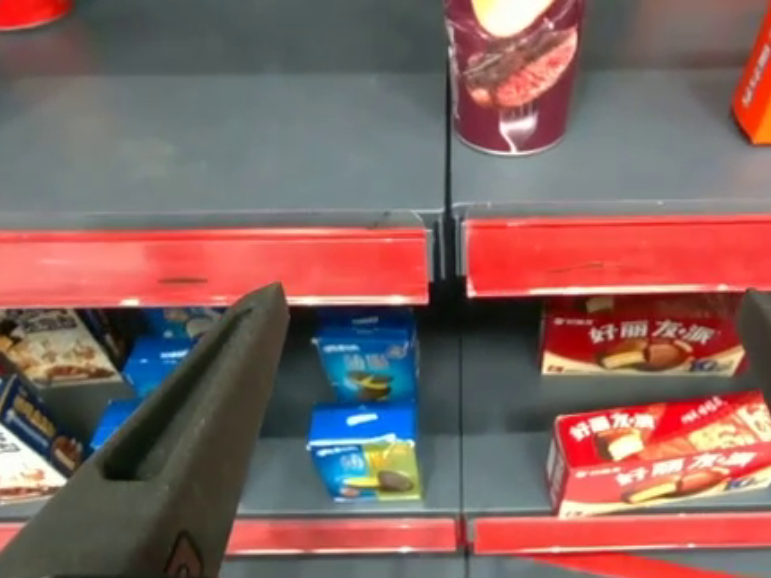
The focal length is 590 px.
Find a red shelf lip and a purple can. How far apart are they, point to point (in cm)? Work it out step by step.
Red shelf lip: at (343, 266), depth ~ 28.7 cm
Purple can: at (515, 36), depth ~ 26.2 cm
Offset across the image ~ 13.0 cm
Depth offset = 28.7 - 26.2 = 2.5 cm
Total distance = sqrt(offset across the image**2 + depth offset**2) = sqrt(13.0**2 + 2.5**2) = 13.2 cm
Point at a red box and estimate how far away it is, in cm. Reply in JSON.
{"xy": [639, 456], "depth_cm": 51.2}
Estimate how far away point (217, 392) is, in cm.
9.2
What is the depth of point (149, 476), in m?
0.080
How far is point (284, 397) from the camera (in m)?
0.638
